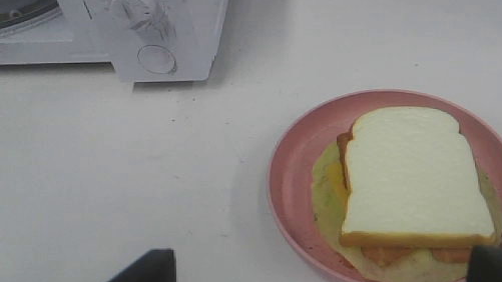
> what is distance between the pink plate at pixel [302, 145] and the white-bread sandwich at pixel [415, 197]
Give it in centimeters. Just the number.
13.2
> 6 centimeters wide hole, the white-bread sandwich pass or not
True or false?
False
> What is the depth value of the pink plate, in centimeters? Just the number.
46.5
> What's the depth of the white-bread sandwich in this frame, in centimeters? Just the number.
37.6
